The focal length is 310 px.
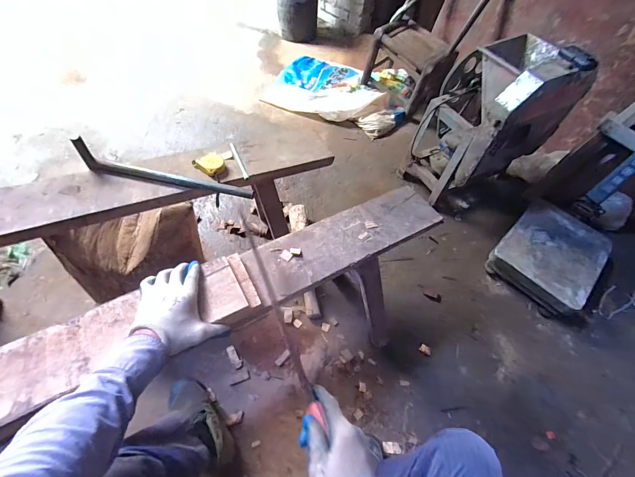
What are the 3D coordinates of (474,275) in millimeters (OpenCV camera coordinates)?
(601, 142, 1185)

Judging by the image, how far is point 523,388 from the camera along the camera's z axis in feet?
3.211

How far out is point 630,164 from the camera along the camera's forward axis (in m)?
1.099

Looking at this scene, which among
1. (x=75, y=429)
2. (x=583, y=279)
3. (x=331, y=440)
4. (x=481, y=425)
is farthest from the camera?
(x=583, y=279)

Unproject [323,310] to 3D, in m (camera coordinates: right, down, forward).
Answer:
(0.021, 0.252, 1.079)

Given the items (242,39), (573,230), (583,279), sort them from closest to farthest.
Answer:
(583,279)
(573,230)
(242,39)

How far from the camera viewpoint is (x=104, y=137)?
1.535 metres

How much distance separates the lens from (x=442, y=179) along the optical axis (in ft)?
4.208

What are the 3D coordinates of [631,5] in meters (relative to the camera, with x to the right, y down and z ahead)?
(1.166, -0.867, 1.150)

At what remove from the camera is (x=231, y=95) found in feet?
5.859

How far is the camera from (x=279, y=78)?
1871 mm

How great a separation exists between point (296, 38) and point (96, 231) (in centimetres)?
196.7

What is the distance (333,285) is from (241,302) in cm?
62.0

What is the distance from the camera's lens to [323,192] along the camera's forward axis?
1.409 m

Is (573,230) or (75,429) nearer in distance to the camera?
(75,429)

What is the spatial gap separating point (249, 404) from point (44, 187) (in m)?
0.751

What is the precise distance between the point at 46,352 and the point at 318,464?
43.4 cm

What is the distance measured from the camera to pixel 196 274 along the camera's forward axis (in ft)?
1.770

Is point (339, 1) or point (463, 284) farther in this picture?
point (339, 1)

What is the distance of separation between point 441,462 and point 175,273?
52.0 cm

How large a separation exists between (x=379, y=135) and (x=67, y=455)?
162.6cm

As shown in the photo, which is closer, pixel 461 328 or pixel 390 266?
pixel 461 328

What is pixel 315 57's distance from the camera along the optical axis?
2.009 m
